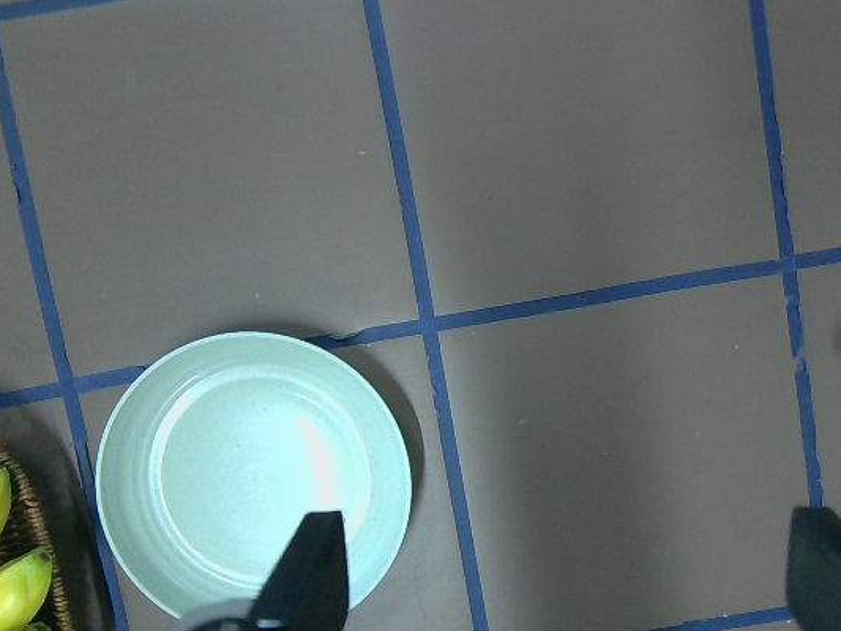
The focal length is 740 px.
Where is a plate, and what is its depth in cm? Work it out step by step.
Pixel: (245, 431)
Edge pixels: (97, 480), (407, 463)
Span in the image = sqrt((407 - 97)**2 + (480 - 463)**2) = 310 px
True span ~ 18.6 cm
Depth = focal length * true span / span in the image = 740 * 18.6 / 310 = 44.4 cm
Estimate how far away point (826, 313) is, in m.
0.47
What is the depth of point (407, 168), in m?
0.46
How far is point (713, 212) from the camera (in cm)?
46.4
